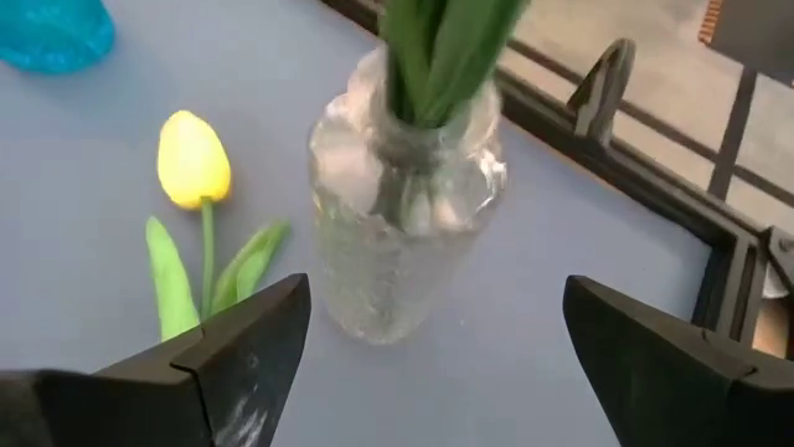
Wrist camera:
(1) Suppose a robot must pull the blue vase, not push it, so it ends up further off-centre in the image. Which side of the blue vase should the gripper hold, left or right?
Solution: Left
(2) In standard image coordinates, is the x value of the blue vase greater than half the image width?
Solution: No
